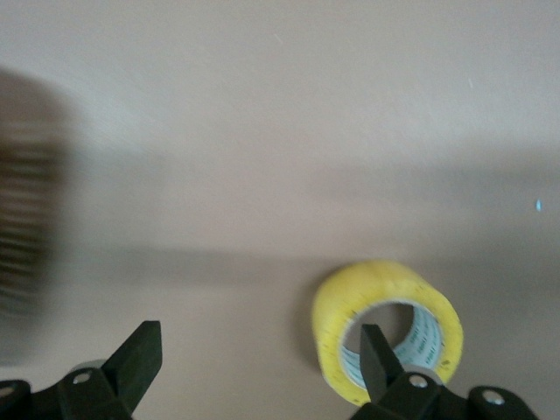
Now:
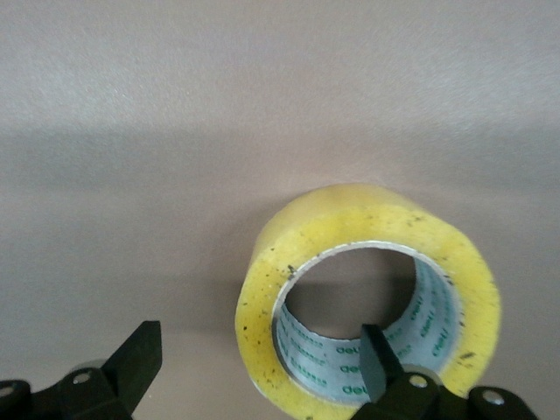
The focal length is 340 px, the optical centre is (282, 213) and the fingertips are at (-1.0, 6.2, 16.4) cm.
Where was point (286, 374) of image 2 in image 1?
[344, 373]
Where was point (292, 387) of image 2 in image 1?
[348, 381]
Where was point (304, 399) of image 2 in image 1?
[354, 388]
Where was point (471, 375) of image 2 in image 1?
[447, 374]
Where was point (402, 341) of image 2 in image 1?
[406, 355]
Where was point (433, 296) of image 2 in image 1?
[425, 328]
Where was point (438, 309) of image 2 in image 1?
[429, 336]
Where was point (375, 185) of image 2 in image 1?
[392, 260]
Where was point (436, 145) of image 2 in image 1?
[429, 238]
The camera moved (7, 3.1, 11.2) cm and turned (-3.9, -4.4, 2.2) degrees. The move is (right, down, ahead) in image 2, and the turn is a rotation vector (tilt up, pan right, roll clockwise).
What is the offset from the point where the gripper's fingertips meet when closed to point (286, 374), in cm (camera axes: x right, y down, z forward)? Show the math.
Match in image 1: (344, 373)
Lens distortion: small
Without the rotation = (344, 373) rotated by (3.9, 4.4, -2.2) degrees = (375, 345)
Disparity in x = 375 − 286 = 89 px
Pixels from centre = 375 − 282 = 93 px
Depth = (focal length × move right − pixels from centre × move ahead) / disparity = (340 × 7 − 93 × 11.2) / 89 = (2380 − 1041.6) / 89 = 1338.4 / 89 = 15.0 cm
Right of the camera = (x − centre x) × depth / focal length = (286 − 282) × 15.0 / 340 = 0.2 cm
Down from the camera = (y − centre y) × depth / focal length = (374 − 213) × 15.0 / 340 = 7.1 cm
From the fingertips = (right, down, depth) − fingertips = (0.2, 7.1, 15.0) − (-1.0, 6.2, 16.4) = (1.2, 0.9, -1.4) cm
Between the fingers? yes
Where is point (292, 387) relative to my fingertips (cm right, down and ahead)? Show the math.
Match in image 1: (348, 381)
Lens distortion: small
Without the rotation = (348, 381) rotated by (3.9, 4.4, -2.2) degrees = (379, 353)
Disparity in x = 379 − 292 = 87 px
Pixels from centre = 379 − 282 = 97 px
Depth = (focal length × move right − pixels from centre × move ahead) / disparity = (340 × 7 − 97 × 11.2) / 87 = (2380 − 1086.4) / 87 = 1293.6 / 87 = 14.9 cm
Right of the camera = (x − centre x) × depth / focal length = (292 − 282) × 14.9 / 340 = 0.4 cm
Down from the camera = (y − centre y) × depth / focal length = (387 − 213) × 14.9 / 340 = 7.6 cm
From the fingertips = (right, down, depth) − fingertips = (0.4, 7.6, 14.9) − (-1.0, 6.2, 16.4) = (1.4, 1.4, -1.5) cm
Between the fingers? maybe
